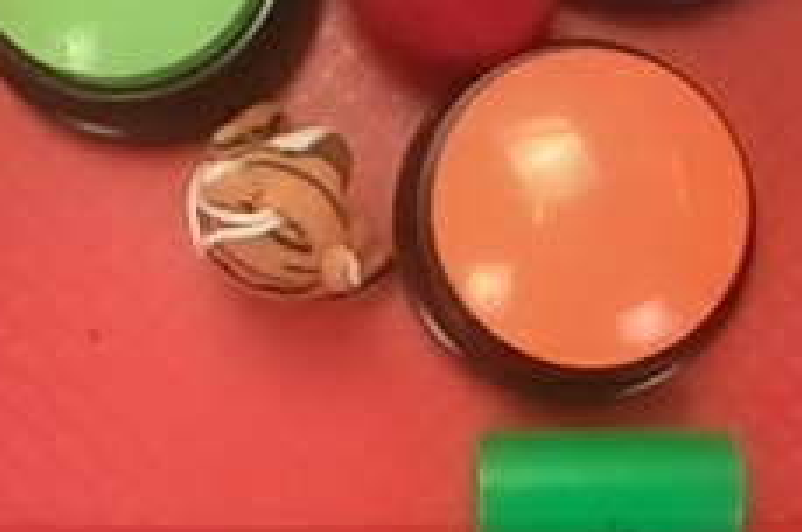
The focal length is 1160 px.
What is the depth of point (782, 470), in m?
0.288
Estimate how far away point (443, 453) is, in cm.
28.7
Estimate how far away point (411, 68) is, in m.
0.285
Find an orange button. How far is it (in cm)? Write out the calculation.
Pixel: (579, 204)
Opposite edges: (429, 206), (751, 206)
Apparent size = 751 - 429 = 322 px
True size ~ 7.2 cm
Distance from the camera = focal length * true size / apparent size = 1160 * 7.2 / 322 = 25.9 cm
